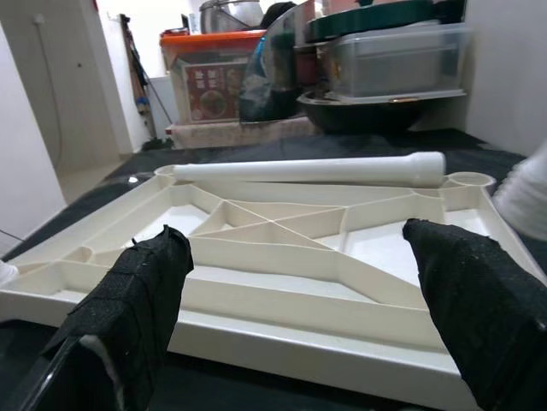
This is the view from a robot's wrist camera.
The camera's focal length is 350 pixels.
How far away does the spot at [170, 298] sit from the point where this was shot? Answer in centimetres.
8.7cm
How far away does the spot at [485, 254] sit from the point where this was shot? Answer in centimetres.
7.3cm
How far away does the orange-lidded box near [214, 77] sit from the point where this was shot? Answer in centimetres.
106.1cm
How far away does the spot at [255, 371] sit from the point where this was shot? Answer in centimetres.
23.5cm
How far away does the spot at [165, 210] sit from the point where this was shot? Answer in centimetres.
47.7cm
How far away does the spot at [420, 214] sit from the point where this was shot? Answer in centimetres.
40.0cm
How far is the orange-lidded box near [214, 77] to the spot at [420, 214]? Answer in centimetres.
85.0cm
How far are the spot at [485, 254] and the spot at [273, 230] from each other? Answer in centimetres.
29.8cm
